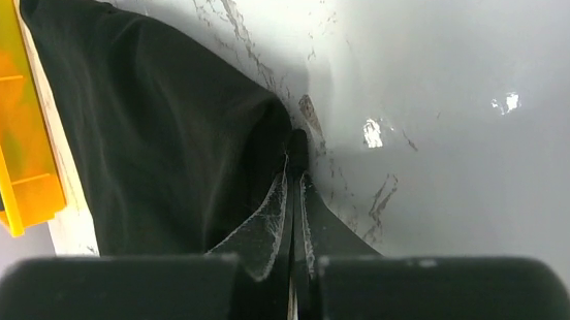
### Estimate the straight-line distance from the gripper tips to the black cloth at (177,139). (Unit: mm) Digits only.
76

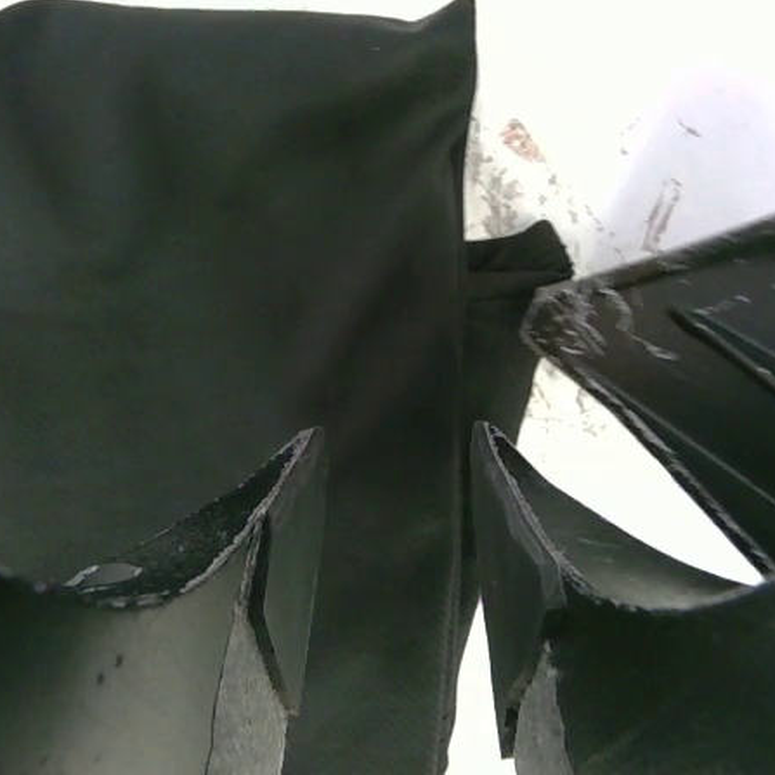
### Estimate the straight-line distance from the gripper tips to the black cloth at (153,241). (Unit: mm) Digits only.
80

